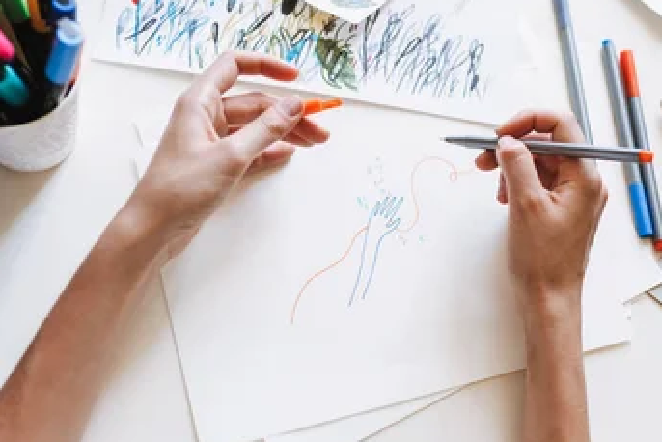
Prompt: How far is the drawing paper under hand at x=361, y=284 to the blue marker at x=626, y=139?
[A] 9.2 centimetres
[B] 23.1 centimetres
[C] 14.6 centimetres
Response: B

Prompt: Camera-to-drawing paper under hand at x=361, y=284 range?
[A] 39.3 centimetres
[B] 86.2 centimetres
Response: B

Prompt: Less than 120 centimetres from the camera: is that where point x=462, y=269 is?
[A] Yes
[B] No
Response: A

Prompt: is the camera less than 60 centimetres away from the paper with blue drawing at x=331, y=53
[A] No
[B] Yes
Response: A

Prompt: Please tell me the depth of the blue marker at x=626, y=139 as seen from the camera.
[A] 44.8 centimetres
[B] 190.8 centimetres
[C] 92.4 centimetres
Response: C

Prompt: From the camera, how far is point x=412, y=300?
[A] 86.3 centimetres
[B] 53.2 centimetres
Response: A

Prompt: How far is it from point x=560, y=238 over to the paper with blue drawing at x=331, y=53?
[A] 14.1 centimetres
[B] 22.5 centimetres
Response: B

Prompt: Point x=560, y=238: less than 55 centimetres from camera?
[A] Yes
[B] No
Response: B

